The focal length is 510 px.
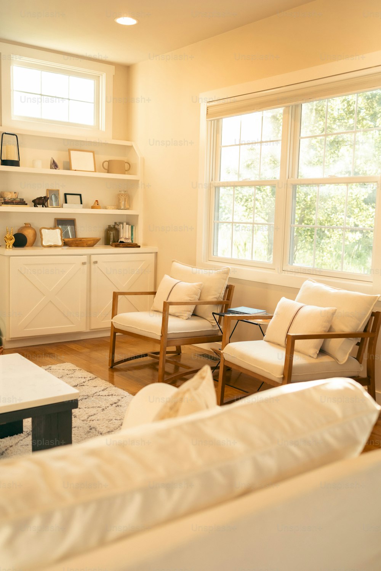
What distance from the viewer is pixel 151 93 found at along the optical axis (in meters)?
5.58

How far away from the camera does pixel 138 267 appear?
18.2 ft

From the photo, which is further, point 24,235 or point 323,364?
point 24,235

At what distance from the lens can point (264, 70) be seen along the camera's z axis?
4238 millimetres

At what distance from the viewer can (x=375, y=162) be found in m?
3.54

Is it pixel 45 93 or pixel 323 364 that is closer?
pixel 323 364

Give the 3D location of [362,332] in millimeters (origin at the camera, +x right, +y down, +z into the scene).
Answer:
(1054, 290, 3133)

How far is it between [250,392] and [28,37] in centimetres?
393

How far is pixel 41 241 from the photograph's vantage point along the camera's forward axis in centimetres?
521

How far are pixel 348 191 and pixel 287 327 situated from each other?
117 cm

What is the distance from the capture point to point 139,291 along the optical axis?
569cm

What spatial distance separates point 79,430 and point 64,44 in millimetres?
3947

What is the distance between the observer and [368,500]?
1037 millimetres

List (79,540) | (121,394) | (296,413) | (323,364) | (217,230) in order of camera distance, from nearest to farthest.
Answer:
(79,540), (296,413), (323,364), (121,394), (217,230)

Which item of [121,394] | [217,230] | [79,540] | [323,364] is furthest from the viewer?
[217,230]

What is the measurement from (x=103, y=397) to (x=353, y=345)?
172cm

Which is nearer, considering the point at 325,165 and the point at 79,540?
the point at 79,540

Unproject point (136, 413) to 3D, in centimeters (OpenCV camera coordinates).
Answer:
(-17, 40, 159)

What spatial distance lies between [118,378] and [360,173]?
240 centimetres

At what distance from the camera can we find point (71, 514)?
74cm

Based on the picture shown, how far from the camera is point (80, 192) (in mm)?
5695

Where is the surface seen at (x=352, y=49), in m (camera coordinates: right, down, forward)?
(1.13, -1.64, 3.56)

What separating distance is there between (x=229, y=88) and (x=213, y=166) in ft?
2.33
